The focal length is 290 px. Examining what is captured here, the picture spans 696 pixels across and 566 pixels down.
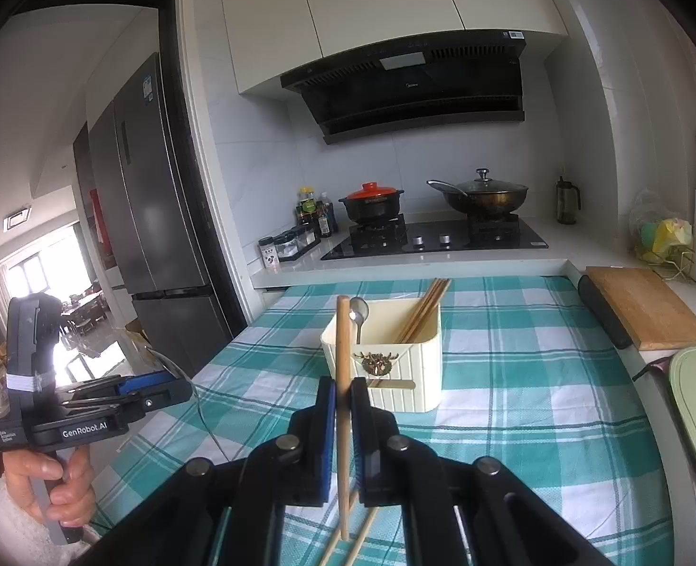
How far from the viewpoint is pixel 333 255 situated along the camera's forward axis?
40.00 inches

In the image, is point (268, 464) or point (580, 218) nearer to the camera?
point (268, 464)

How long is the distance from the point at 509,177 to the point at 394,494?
133.8 cm

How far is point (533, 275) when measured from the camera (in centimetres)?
67.9

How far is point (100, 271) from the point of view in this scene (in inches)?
95.51

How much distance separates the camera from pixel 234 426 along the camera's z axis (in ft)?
1.37

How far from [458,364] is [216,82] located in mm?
1181

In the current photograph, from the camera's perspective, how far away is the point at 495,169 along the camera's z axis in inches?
42.95

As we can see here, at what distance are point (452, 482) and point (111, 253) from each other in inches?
76.54

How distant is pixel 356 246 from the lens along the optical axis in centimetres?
105.7

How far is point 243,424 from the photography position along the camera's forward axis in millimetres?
421

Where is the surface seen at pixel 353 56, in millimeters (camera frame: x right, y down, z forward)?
(26, -779, 779)

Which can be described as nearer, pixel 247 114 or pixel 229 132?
pixel 229 132

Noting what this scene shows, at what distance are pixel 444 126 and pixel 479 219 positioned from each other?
19.76 inches

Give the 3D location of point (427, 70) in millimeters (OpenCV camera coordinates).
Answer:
(303, -808, 857)

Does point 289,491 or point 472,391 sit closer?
point 289,491

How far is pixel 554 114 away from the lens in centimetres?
87.3
